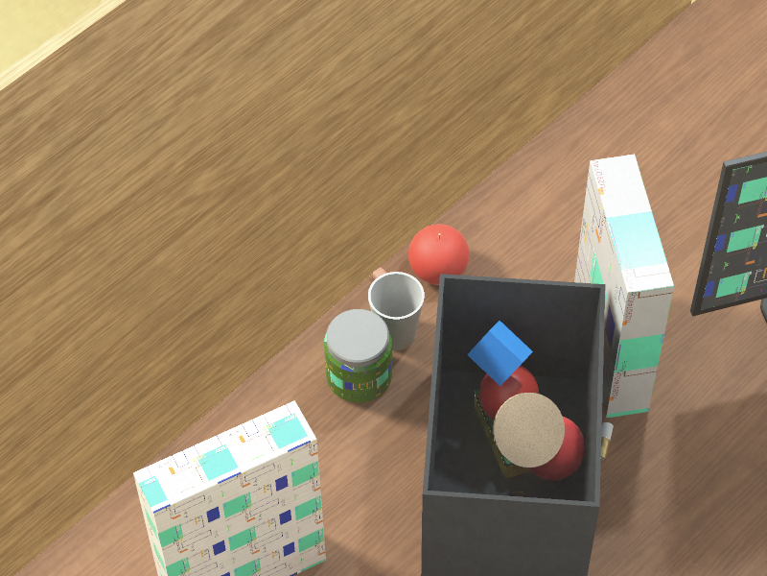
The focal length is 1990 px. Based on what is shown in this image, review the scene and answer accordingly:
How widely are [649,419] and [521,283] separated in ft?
0.938

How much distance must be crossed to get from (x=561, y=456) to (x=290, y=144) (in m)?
0.764

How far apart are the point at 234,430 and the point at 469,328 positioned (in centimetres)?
42.4

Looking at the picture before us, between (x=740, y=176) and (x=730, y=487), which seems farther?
(x=730, y=487)

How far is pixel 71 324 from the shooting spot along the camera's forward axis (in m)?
2.787

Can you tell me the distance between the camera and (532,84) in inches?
135.79

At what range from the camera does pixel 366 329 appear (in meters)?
2.510

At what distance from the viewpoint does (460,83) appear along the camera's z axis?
3.235 metres

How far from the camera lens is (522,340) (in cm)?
251.5

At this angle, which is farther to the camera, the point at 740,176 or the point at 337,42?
the point at 337,42

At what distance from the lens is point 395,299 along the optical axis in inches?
102.54

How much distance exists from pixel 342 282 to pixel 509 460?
1.033 m

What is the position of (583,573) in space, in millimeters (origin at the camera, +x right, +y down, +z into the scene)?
(240, 342, 2388)

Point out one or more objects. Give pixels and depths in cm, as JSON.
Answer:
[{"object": "jar", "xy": [358, 355], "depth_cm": 248.9}, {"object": "box", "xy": [627, 279], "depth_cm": 231.7}]

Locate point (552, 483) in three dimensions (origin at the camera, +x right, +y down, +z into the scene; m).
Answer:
(0.213, 0.245, 2.500)

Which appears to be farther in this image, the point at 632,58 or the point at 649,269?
the point at 632,58

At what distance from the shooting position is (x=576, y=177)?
276.4cm

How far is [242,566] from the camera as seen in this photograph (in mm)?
2348
